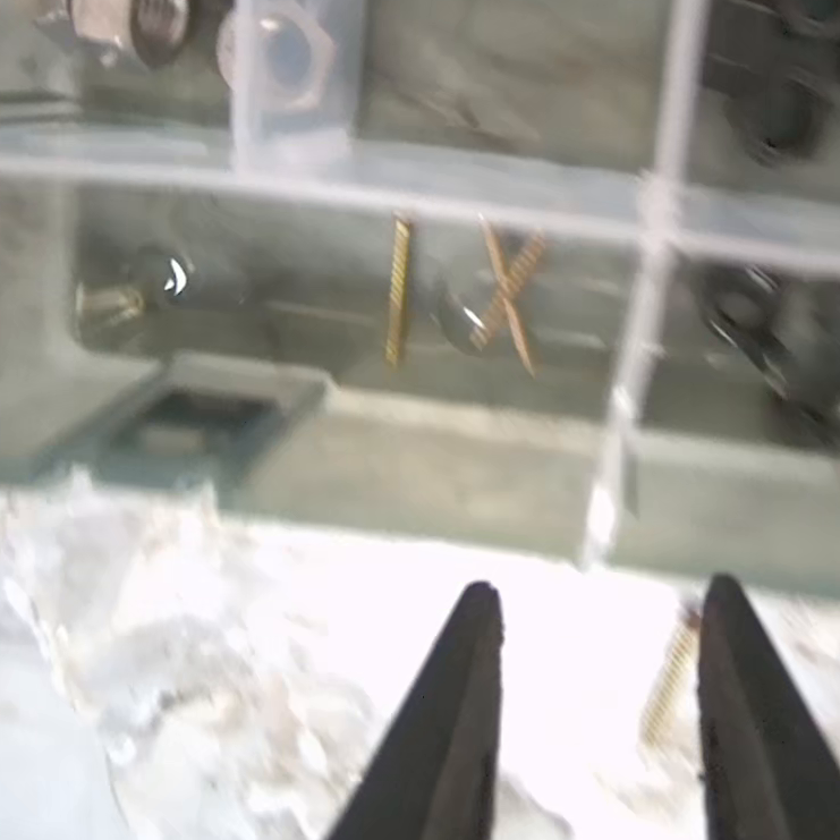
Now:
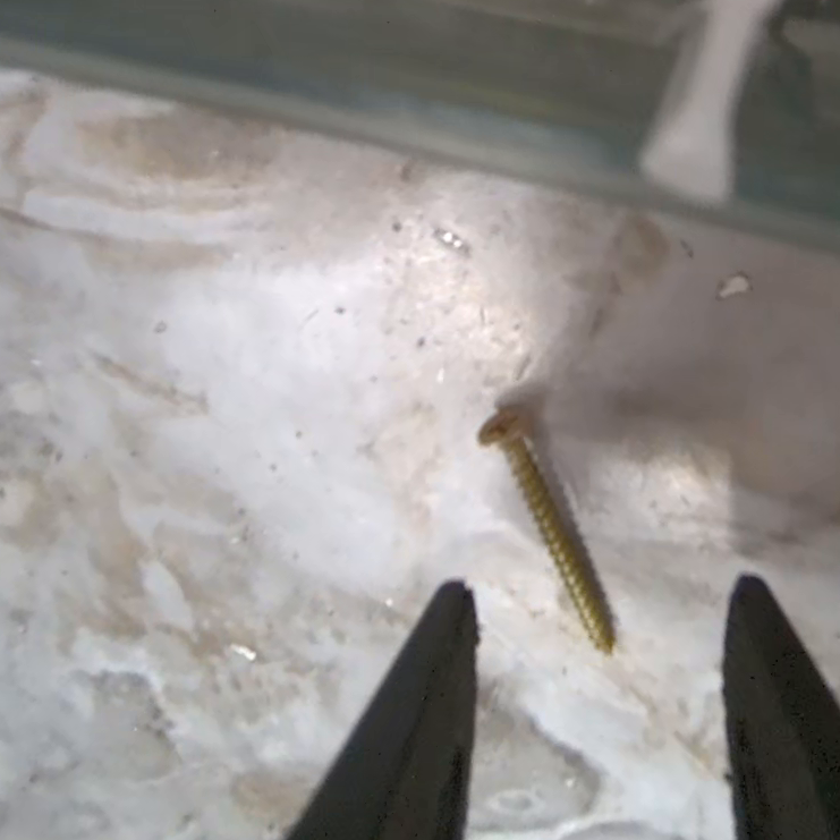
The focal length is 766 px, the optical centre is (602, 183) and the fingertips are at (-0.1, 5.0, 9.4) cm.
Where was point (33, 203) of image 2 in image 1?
[254, 532]
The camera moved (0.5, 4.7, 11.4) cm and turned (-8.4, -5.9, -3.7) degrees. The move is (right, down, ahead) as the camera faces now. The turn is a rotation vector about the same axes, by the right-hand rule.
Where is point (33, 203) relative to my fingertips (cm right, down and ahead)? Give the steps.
In image 1: (254, 532)
Lens distortion: small
Corrected for the turn = (254, 532) rotated by (8.4, 5.9, 3.7) degrees = (344, 375)
Disparity in x = 344 - 33 = 311 px
Pixels from centre = 344 - 602 = -258 px
Depth = (focal length * move right - pixels from centre * move ahead) / disparity = (766 * 0.5 - (-258) * 11.4) / 311 = (383 - (-2941.2)) / 311 = 3324.2 / 311 = 10.7 cm
Right of the camera = (x - centre x) * depth / focal length = (33 - 602) * 10.7 / 766 = -7.9 cm
Down from the camera = (y - centre y) * depth / focal length = (203 - 183) * 10.7 / 766 = 0.3 cm
Offset = (right, down, depth) - fingertips = (-7.9, 0.3, 10.7) - (-0.1, 5.0, 9.4) = (-7.8, -4.7, 1.3) cm
Would the fingertips close on that exact spot? no
